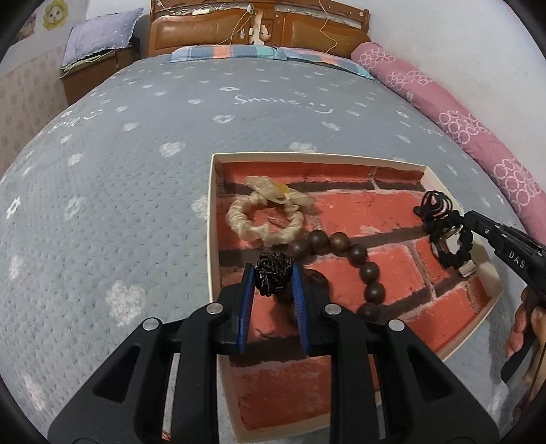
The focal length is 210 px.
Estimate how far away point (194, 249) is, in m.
0.173
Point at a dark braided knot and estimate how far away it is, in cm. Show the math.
Position in the image: (273, 267)
Edge pixels: (273, 252), (273, 294)
Size in the image = 294 - 252 = 42 px
True size ≈ 2.6 cm
Depth = focal length · true size / size in the image = 210 · 2.6 / 42 = 13.0 cm
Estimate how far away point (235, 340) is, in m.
0.062
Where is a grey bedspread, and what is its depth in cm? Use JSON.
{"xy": [103, 199], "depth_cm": 19.0}
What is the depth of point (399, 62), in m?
0.936
